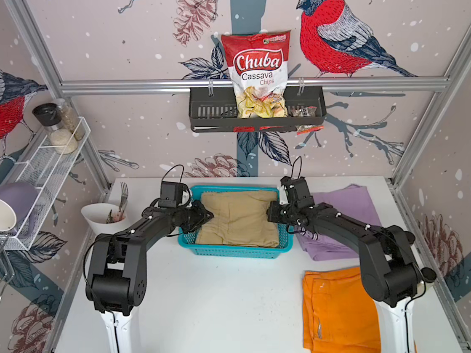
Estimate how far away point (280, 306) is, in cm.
90.9
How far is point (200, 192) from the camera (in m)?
1.07
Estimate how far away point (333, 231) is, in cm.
70.5
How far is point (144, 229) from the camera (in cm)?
64.4
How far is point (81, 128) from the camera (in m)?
0.90
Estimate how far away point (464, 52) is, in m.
0.86
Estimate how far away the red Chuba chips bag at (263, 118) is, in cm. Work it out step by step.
Physical size ≈ 13.4 cm
Edges: (240, 119), (286, 118)
Size in the image = sqrt((286 - 240)^2 + (119 - 118)^2) = 46 px
Focal length ≈ 310 px
Depth = focal length * physical size / size in the image = 310 * 13.4 / 46 = 90.3 cm
